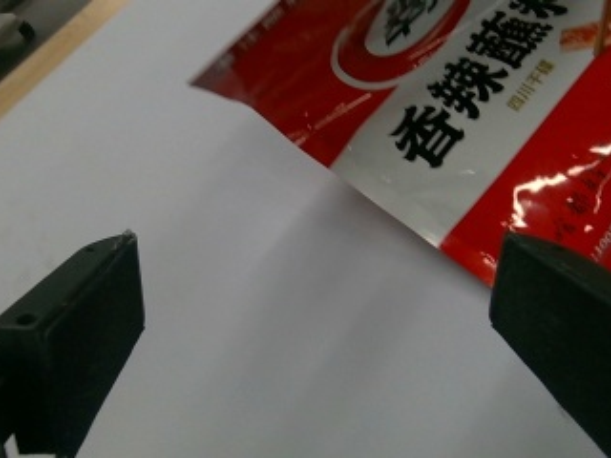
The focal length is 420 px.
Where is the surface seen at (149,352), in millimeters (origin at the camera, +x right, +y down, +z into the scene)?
(-79, 63, 205)

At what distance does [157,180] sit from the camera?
255 mm

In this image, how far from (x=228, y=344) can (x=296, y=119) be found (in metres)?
0.112

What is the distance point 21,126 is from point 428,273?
320 mm

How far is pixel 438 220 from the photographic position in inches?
7.21

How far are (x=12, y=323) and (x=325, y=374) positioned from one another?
0.480 feet

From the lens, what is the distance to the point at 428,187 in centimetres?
18.5

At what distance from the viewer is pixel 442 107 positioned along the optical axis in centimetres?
18.8

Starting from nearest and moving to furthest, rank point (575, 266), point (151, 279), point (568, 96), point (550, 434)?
point (575, 266) → point (550, 434) → point (568, 96) → point (151, 279)

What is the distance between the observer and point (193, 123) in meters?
0.271

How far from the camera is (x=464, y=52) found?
0.194 metres

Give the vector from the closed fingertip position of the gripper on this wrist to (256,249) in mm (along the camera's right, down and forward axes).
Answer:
(-26, 3, 105)

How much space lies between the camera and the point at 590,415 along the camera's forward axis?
7.6 centimetres

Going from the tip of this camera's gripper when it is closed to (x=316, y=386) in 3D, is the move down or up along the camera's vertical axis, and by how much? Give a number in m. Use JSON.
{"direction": "down", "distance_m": 0.062}

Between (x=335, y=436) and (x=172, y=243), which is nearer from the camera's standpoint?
(x=335, y=436)

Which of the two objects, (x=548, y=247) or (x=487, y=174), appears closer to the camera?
(x=548, y=247)

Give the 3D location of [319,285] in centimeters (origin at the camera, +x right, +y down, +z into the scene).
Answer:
(0.6, 2.7, 20.3)

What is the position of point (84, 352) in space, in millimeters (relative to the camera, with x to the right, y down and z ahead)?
(-38, 21, 68)

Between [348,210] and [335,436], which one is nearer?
[335,436]

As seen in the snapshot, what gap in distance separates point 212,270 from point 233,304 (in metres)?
0.024

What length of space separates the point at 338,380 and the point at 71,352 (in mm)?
137

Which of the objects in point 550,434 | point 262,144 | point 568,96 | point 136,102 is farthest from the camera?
point 136,102

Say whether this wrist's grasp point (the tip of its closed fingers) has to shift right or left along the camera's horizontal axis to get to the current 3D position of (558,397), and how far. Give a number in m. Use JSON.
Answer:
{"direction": "right", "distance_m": 0.048}

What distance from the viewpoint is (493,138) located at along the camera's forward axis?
0.184m

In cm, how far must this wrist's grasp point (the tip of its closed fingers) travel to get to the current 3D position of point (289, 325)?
9.2

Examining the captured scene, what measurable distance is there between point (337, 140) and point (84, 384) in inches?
5.94

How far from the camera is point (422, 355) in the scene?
0.180 metres
